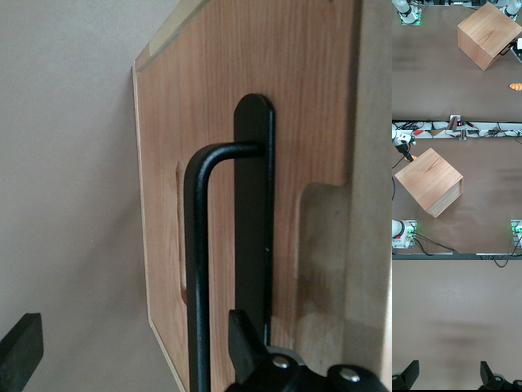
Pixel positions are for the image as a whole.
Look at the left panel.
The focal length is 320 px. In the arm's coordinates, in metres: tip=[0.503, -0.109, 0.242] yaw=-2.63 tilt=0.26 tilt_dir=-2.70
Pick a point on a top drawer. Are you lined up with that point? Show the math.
Top drawer: at (220, 98)
Spot straight below the gripper: (95, 210)
Offset right in the picture ≈ 0.053 m
Offset up in the picture ≈ 0.104 m
Picture right, in the arm's axes = (cos(yaw), sin(yaw)) = (cos(-2.63), sin(-2.63)) = (-0.872, -0.490)
Picture up, in the arm's axes = (-sin(yaw), cos(yaw)) = (0.490, -0.872)
Move = offset right × picture right + offset up × picture up = 0.053 × (-0.872, -0.490) + 0.104 × (0.490, -0.872) = (0.005, -0.117) m
Target = tip + move = (0.503, -0.109) + (0.005, -0.117) = (0.508, -0.226) m
Length of the move = √(0.005² + (-0.117)²) = 0.117 m
Lined up (within 0.02 m)? 0.117 ≥ 0.02, so no
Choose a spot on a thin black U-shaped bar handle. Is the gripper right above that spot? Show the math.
Thin black U-shaped bar handle: at (197, 270)
Spot straight below the gripper: (95, 210)
Offset right in the picture ≈ 0.021 m
Offset up in the picture ≈ 0.028 m, ignoring height (the point only appears below the landing spot because of the viewpoint)
Picture right, in the arm's axes = (cos(yaw), sin(yaw)) = (cos(-2.63), sin(-2.63)) = (-0.872, -0.490)
Picture up, in the arm's axes = (-sin(yaw), cos(yaw)) = (0.490, -0.872)
Move = offset right × picture right + offset up × picture up = 0.021 × (-0.872, -0.490) + 0.028 × (0.490, -0.872) = (-0.005, -0.035) m
Target = tip + move = (0.503, -0.109) + (-0.005, -0.035) = (0.498, -0.144) m
Length of the move = √((-0.005)² + (-0.035)²) = 0.035 m
Lined up (within 0.02 m)? 0.035 ≥ 0.02, so no
